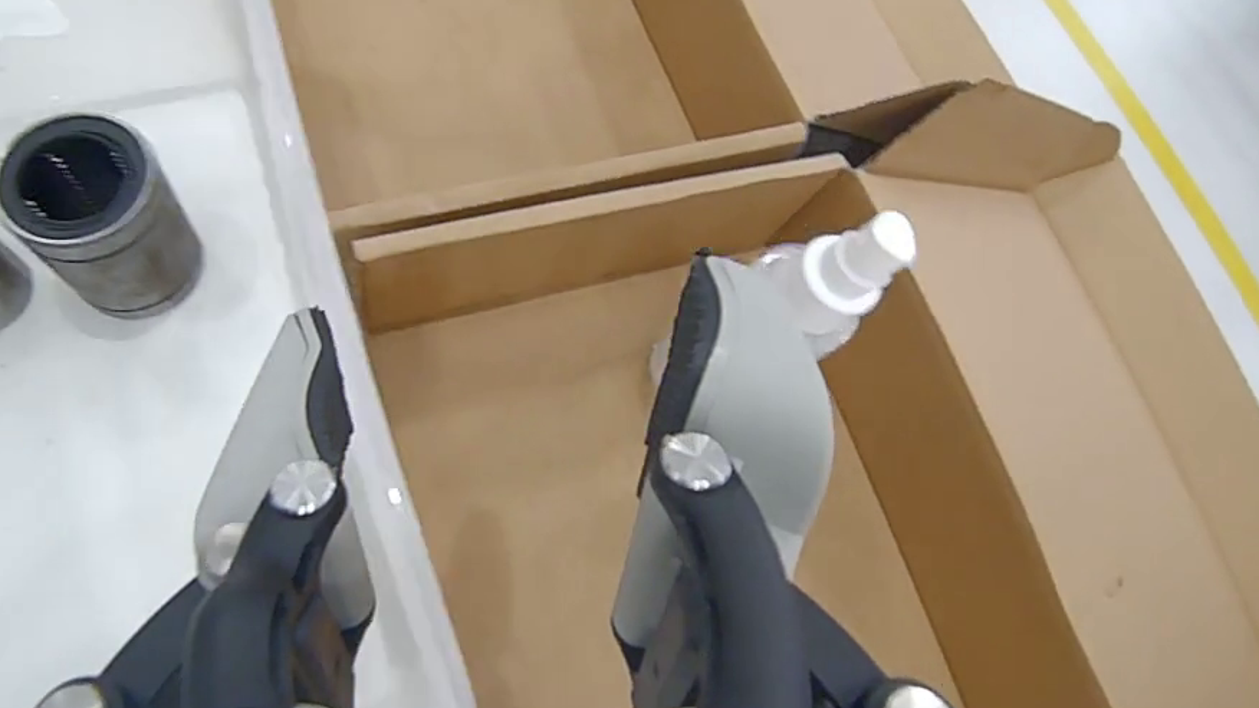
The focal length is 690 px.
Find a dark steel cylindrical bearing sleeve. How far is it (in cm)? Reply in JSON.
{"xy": [82, 188], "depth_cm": 25.6}
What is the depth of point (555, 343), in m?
0.308
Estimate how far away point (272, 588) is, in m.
0.075
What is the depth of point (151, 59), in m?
0.297
